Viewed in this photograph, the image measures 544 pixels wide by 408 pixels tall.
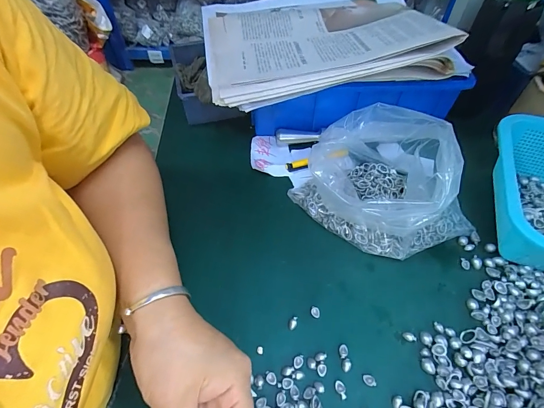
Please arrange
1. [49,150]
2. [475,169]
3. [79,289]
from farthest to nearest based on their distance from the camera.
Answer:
[475,169] → [49,150] → [79,289]

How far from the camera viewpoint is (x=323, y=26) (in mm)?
429

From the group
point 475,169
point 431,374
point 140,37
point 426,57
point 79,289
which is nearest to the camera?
point 79,289

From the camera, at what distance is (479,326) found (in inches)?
11.11

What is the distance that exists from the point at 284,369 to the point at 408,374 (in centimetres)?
10.6

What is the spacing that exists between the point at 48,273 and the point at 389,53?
0.359m

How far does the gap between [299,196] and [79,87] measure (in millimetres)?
234

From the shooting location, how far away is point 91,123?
0.221m

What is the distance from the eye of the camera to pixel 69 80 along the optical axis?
0.663ft

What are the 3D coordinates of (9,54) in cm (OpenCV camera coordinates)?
(-13.7, -7.8, 16.3)

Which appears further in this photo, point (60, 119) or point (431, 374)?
point (431, 374)

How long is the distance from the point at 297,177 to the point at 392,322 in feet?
0.641

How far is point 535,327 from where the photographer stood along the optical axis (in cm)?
26.5

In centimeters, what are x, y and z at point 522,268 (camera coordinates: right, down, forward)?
(25.5, 6.5, 31.0)

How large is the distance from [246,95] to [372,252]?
0.215 m

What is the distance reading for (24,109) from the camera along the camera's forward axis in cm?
17.3

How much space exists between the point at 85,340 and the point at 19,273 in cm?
5.6

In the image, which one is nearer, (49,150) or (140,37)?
(49,150)

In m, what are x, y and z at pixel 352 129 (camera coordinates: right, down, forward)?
(0.092, -0.085, 0.352)

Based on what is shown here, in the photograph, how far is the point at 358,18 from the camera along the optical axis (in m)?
0.420

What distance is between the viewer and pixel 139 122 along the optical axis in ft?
0.882

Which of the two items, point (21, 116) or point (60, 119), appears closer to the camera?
point (21, 116)

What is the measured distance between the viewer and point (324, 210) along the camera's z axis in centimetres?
34.4
